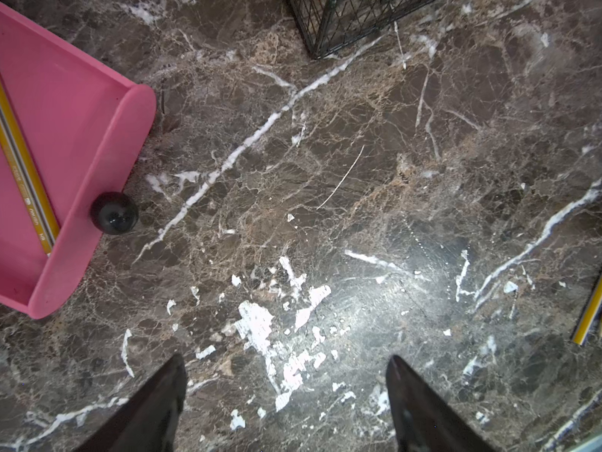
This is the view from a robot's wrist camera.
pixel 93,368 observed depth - 216 mm
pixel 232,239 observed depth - 221 mm
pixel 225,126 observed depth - 211 mm
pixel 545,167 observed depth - 250 mm
